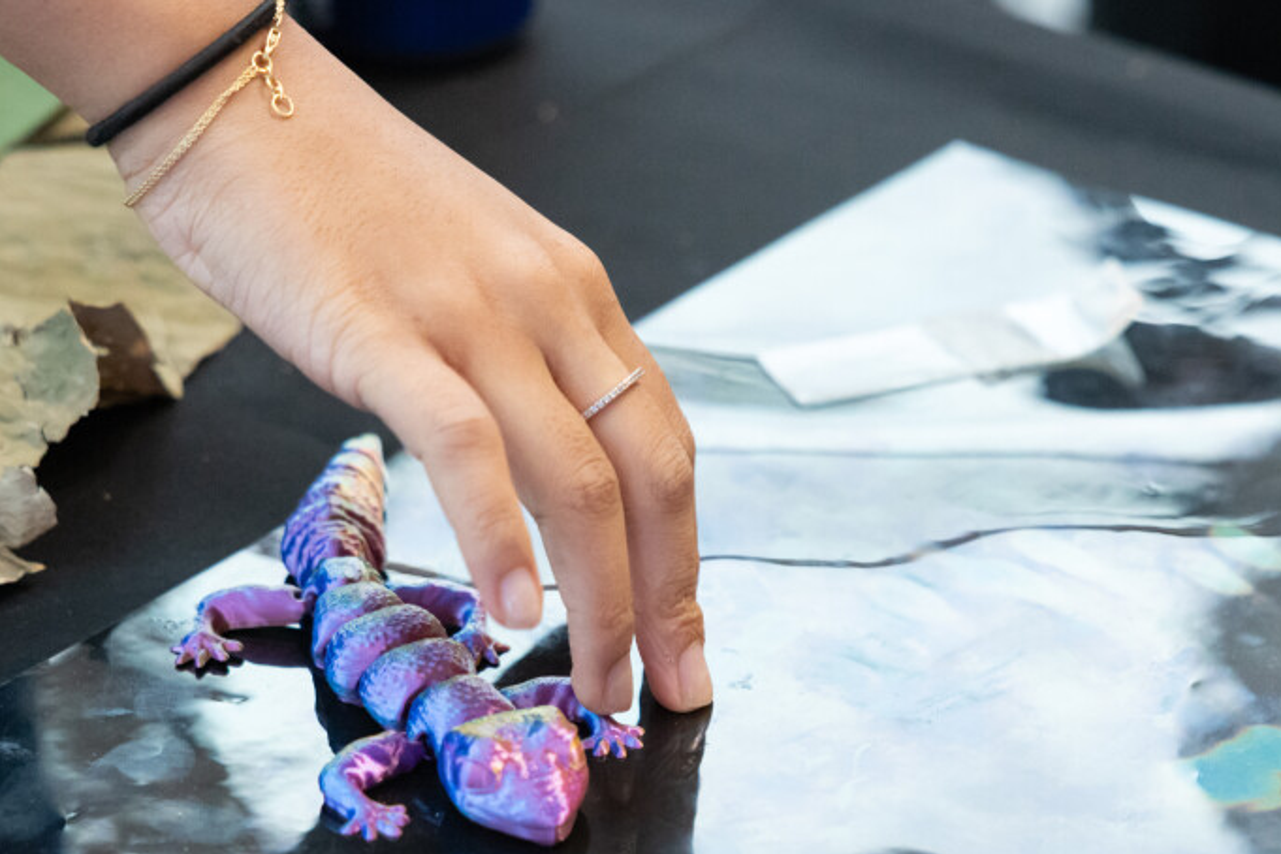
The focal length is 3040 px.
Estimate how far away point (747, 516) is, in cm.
59.6
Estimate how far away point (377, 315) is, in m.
0.520
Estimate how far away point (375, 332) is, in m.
0.517
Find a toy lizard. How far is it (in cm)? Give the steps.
Pixel: (412, 674)
Edges: (283, 544), (570, 824)
Span in pixels = sqrt((570 - 283)**2 + (824 - 544)**2) = 401 px
Real span ~ 7.0 cm
Distance = focal length * real span / span in pixels = 3040 * 7.0 / 401 = 53.1 cm
